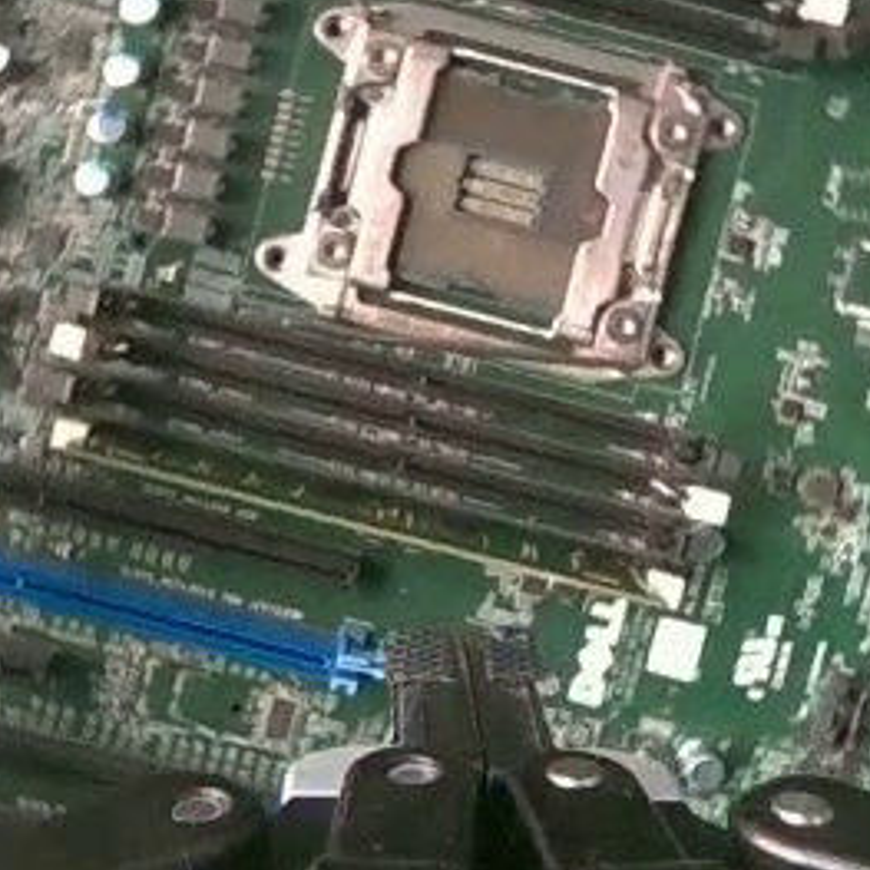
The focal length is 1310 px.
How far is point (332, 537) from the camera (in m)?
0.310
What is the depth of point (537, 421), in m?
0.306
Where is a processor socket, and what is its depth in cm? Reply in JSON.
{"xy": [504, 176], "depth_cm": 30.7}
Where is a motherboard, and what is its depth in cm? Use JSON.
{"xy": [388, 229], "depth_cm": 30.2}
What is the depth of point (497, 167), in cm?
30.7
